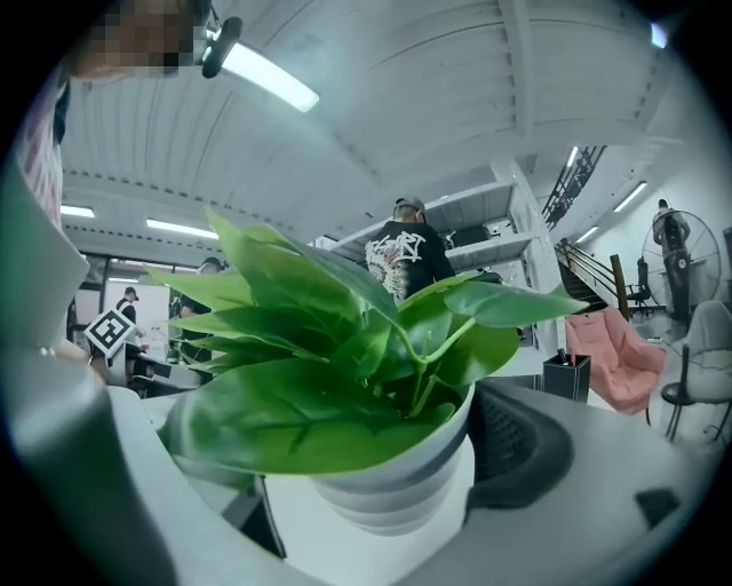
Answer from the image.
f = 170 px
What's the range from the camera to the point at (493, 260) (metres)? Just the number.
1.35
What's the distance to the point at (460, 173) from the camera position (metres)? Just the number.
1.82
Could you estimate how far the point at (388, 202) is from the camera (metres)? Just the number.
2.59
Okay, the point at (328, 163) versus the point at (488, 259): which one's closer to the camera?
point at (488, 259)
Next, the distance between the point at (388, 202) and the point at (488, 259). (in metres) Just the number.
1.90
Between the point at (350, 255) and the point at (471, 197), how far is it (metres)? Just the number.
1.47
